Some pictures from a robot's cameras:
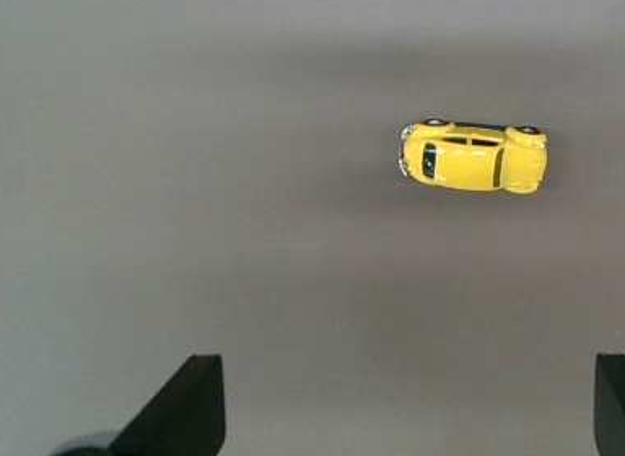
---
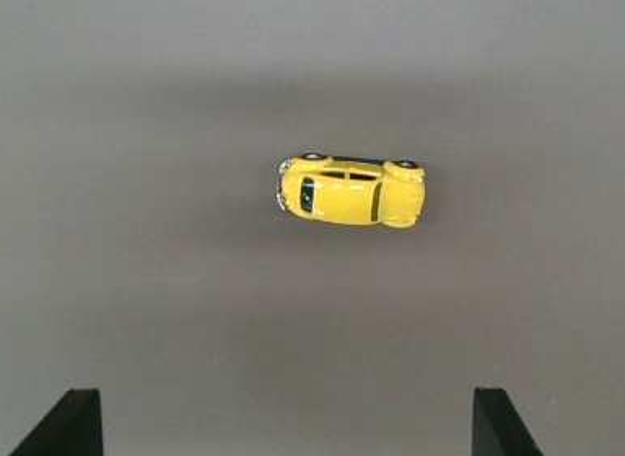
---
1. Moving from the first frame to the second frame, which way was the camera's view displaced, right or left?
Right.
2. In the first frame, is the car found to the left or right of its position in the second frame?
Right.
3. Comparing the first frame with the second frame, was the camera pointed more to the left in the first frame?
Yes.
